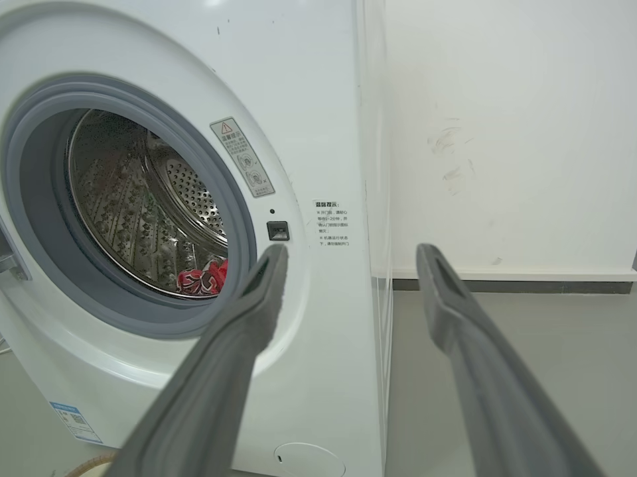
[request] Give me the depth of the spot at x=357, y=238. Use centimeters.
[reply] 32.2cm
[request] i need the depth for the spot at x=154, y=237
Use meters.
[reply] 0.778m
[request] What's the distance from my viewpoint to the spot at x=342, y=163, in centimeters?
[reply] 29.2cm
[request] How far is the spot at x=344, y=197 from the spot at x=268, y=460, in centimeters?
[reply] 48.2cm
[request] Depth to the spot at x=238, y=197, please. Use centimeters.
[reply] 36.0cm
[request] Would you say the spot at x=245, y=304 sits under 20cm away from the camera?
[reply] yes
